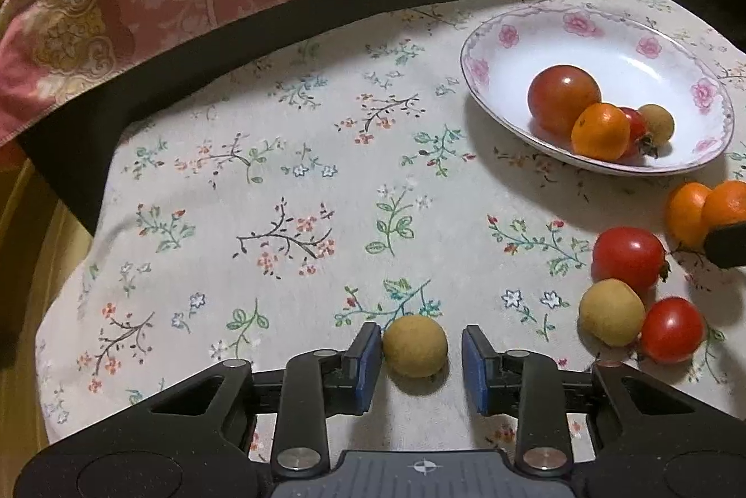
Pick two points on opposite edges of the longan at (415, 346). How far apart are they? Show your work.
True size ≈ 2.5 cm
Edge pixels: (415, 314), (415, 379)
Apparent size = 379 − 314 = 65 px
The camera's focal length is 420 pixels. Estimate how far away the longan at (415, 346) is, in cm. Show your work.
Distance from the camera = focal length × true size / apparent size = 420 × 2.5 / 65 = 16.2 cm
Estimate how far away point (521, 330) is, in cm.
17.6
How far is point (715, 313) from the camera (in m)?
0.169
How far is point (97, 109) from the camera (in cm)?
26.6
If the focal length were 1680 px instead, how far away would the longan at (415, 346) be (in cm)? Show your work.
Distance from the camera = focal length × true size / apparent size = 1680 × 2.5 / 65 = 64.6 cm
